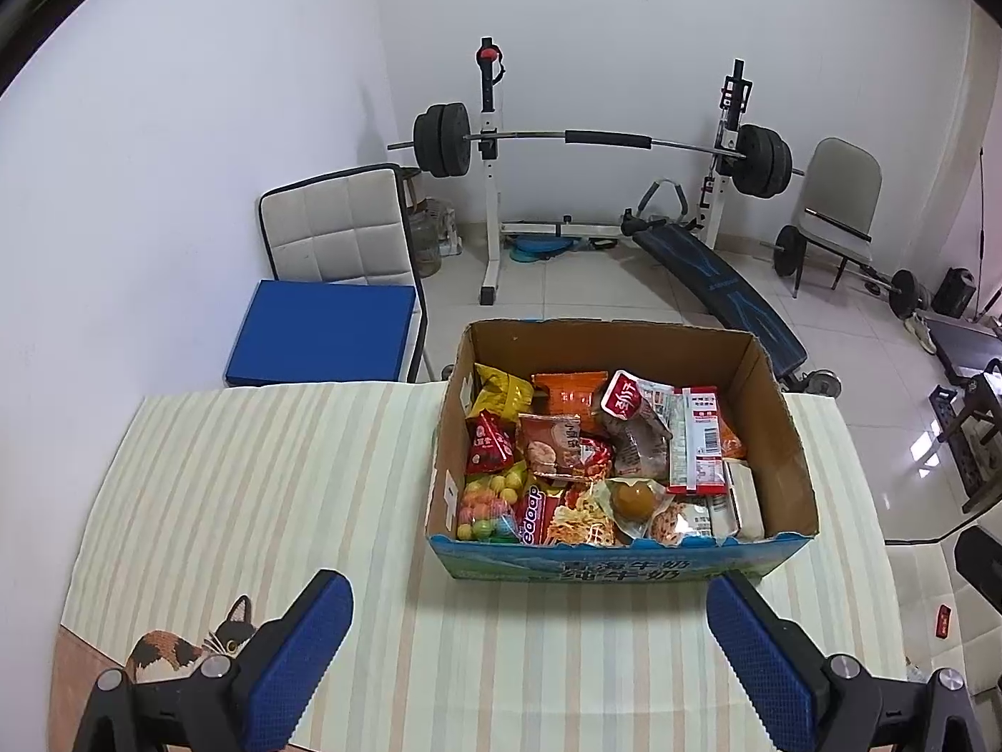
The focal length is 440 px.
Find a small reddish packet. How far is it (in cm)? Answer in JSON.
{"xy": [490, 451], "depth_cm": 44.2}
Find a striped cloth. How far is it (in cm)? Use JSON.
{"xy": [228, 494], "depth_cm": 47.3}
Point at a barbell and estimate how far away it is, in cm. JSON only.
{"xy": [443, 142], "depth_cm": 130.3}
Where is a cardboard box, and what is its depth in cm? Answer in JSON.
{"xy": [673, 354], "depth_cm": 47.5}
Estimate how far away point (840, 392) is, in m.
1.344
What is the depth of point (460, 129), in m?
1.331
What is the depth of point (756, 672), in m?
0.081
